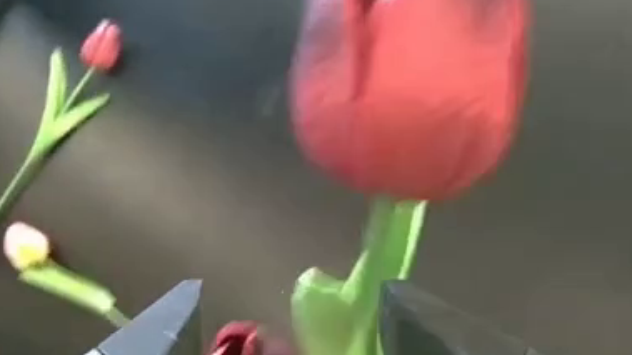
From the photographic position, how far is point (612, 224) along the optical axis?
395 mm

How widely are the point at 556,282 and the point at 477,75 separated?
0.345 m

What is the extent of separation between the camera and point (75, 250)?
0.505 metres

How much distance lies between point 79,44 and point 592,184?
0.512 m

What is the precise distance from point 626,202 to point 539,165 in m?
0.060

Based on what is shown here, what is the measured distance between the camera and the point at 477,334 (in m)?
0.082

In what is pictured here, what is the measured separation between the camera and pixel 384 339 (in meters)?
0.104

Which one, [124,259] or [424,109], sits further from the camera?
[124,259]

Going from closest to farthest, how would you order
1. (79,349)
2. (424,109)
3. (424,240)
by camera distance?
(424,109) → (424,240) → (79,349)

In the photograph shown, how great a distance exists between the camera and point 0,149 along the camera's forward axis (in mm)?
570

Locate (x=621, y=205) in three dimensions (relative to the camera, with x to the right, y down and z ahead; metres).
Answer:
(0.209, 0.021, 0.398)

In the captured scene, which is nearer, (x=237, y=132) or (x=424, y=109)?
(x=424, y=109)

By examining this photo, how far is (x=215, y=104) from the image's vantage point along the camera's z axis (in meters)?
0.511

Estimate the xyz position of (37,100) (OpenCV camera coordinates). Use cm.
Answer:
(-30.9, -8.6, 57.6)

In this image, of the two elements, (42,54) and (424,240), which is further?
(42,54)

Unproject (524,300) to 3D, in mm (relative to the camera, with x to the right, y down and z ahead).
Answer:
(145, 87, 393)

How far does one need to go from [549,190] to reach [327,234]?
0.544 ft

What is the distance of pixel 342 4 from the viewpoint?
0.092 meters

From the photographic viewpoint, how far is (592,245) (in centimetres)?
39.4

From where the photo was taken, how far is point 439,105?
90 millimetres

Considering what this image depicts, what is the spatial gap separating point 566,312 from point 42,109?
532mm

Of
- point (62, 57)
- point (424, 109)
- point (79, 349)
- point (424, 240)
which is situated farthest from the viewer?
point (62, 57)
